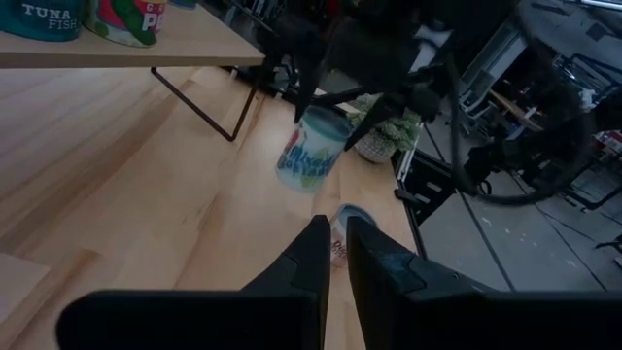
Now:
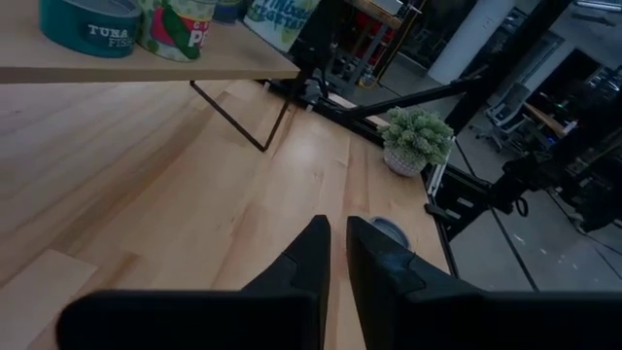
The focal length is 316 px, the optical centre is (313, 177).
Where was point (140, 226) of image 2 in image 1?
[99, 222]
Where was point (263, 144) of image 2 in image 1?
[231, 133]
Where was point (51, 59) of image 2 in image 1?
out of view
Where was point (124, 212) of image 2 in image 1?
[81, 208]
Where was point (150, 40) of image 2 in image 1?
[97, 22]
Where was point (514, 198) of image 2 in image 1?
[479, 182]
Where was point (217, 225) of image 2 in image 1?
[183, 218]
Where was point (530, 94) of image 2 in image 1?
[494, 81]
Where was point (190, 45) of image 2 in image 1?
[144, 29]
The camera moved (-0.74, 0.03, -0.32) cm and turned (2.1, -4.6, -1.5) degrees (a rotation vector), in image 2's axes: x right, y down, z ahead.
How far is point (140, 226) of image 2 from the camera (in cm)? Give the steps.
Match in image 1: (99, 222)
Lens distortion: small
Corrected for the turn = (99, 222) rotated by (-2.1, 4.6, 1.5) degrees = (132, 226)
Shift in x = 132 - 140 = -8 px, too small to triangulate
Depth: about 31.5 cm
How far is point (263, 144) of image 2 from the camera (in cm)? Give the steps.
Match in image 1: (231, 133)
Lens distortion: small
Corrected for the turn = (231, 133) rotated by (-2.1, 4.6, 1.5) degrees = (259, 144)
Shift in x = 259 - 263 = -4 px, too small to triangulate
Depth: about 53.1 cm
